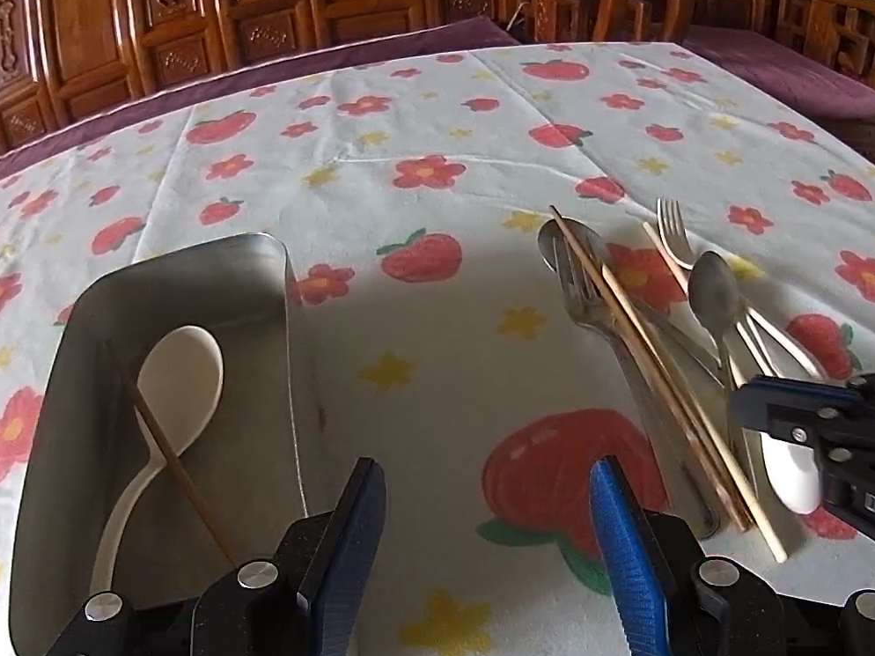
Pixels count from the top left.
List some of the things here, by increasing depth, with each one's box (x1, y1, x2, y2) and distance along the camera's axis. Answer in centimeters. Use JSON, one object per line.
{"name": "metal spoon", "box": [688, 252, 820, 513], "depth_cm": 19.4}
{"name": "white plastic spoon", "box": [90, 326, 224, 594], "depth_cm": 22.2}
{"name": "wooden chopstick", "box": [550, 206, 746, 529], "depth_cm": 24.1}
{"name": "metal fork", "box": [551, 235, 720, 539], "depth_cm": 28.4}
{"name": "metal spoon", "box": [537, 218, 725, 390], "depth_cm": 30.6}
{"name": "metal fork", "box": [657, 198, 825, 380], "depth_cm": 31.7}

